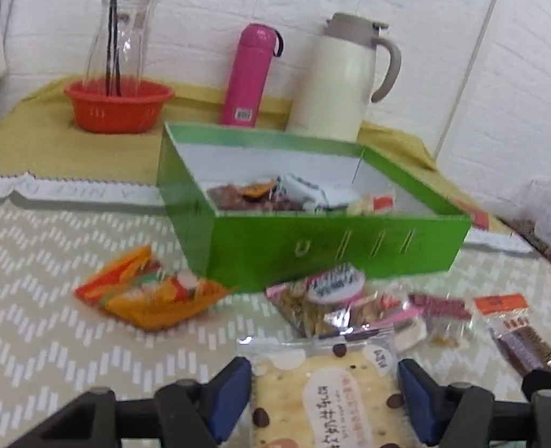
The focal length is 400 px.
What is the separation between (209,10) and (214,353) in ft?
2.067

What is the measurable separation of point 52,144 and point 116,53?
0.554 feet

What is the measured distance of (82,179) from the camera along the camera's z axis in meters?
0.415

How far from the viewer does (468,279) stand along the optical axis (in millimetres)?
409

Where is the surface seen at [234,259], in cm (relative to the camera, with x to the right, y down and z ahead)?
(-2.9, 2.4, 28.2)

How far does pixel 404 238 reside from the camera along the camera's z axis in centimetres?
34.8

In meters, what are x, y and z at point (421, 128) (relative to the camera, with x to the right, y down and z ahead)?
(0.323, -0.223, 0.847)

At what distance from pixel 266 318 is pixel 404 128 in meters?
0.688

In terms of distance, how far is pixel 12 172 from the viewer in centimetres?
39.4

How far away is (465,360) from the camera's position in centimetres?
28.4

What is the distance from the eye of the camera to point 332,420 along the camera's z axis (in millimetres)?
124

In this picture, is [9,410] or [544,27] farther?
[544,27]

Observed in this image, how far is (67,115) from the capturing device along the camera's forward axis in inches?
23.99

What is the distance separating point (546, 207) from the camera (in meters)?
0.939

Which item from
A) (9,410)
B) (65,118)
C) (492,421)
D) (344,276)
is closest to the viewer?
(492,421)

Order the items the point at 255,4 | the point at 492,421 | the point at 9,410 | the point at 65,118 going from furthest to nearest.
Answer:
1. the point at 255,4
2. the point at 65,118
3. the point at 9,410
4. the point at 492,421

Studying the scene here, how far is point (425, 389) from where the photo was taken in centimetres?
10.7

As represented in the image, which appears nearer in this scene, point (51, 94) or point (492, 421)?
point (492, 421)

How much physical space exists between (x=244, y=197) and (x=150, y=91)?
409 mm

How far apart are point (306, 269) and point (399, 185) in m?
0.229

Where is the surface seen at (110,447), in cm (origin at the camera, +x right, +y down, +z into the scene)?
(-3.6, 4.5, 6.9)

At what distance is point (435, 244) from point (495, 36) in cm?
68.2
